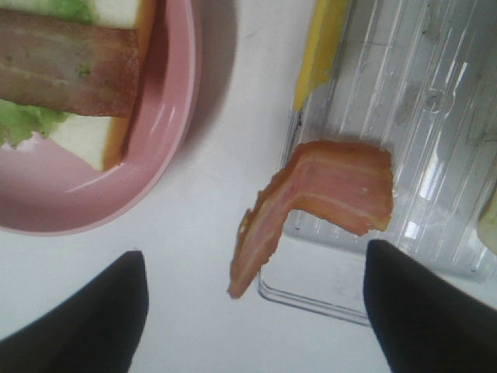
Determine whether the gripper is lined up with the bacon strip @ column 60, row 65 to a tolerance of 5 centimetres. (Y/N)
N.
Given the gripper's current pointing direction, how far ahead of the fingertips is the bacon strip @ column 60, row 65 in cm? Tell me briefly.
Approximately 9.1 centimetres.
